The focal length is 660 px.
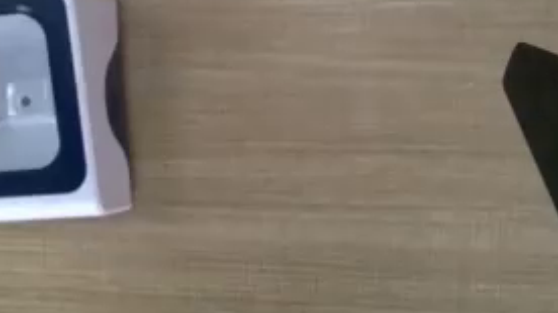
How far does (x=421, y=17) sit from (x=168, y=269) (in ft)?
0.554

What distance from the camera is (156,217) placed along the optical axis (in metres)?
0.320

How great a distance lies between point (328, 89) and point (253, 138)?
0.138 feet

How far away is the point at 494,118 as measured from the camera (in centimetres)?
31.4

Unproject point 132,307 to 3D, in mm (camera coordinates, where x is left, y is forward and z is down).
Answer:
(72, 322, 74)

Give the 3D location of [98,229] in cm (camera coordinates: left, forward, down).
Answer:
(9.0, 32.1, 3.6)

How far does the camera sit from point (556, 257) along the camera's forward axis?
317mm

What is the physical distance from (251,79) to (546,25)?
13.5 centimetres

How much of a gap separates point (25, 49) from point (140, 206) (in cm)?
9.7

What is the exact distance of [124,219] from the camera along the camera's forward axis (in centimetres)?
32.0

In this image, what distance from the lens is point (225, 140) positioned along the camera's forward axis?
31.8 centimetres

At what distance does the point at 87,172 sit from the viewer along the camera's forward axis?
276 mm

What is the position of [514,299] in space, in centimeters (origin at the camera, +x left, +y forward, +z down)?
(-10.4, 31.8, 6.3)

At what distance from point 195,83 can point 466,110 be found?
0.126 metres

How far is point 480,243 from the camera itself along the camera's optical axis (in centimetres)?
31.7

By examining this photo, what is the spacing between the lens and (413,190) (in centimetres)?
31.7

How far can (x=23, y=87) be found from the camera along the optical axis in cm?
26.6

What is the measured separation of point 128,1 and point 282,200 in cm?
12.3
